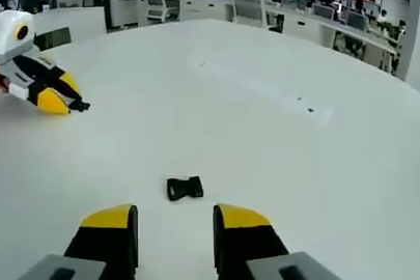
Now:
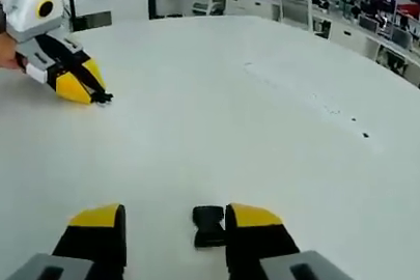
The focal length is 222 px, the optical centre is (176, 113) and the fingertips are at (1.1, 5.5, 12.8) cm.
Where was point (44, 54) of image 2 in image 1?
[22, 73]
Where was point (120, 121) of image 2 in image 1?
[97, 129]
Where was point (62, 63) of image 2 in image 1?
[41, 80]
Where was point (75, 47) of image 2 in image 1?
[49, 63]
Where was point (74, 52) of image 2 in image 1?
[50, 68]
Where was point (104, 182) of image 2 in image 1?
[89, 186]
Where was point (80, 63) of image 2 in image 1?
[57, 78]
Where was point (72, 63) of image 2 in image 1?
[49, 79]
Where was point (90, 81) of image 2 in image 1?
[69, 93]
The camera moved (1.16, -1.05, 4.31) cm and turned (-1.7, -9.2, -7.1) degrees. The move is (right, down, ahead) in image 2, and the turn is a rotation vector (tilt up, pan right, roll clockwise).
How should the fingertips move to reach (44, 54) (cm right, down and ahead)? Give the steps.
Match in image 1: (22, 73)
Lens distortion: too large to triangulate
Depth ≈ 24.5 cm
Right of the camera ≈ -17.4 cm
Down from the camera ≈ -7.8 cm
From the fingertips = (right, down, depth) - fingertips = (-17.4, -7.8, 24.5) - (1.1, 5.5, 12.8) = (-18.5, -13.3, 11.7) cm
Between the fingers? no
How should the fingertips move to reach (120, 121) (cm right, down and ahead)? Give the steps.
Match in image 1: (97, 129)
Lens distortion: too large to triangulate
Depth ≈ 22.6 cm
Right of the camera ≈ -5.9 cm
Down from the camera ≈ 0.8 cm
From the fingertips = (right, down, depth) - fingertips = (-5.9, 0.8, 22.6) - (1.1, 5.5, 12.8) = (-7.0, -4.7, 9.8) cm
Between the fingers? no
